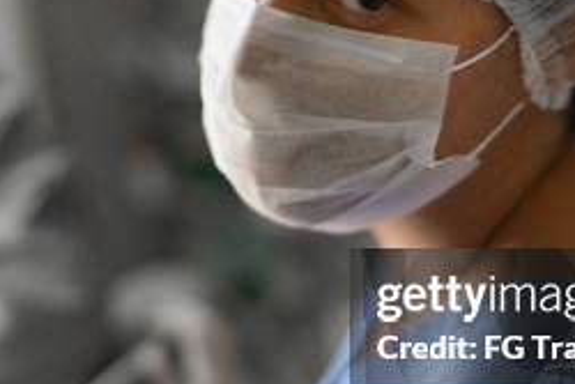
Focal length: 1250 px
> Find the depth of the surgical face mask @ (x=327, y=116). I need it in inches.
22.2 in.
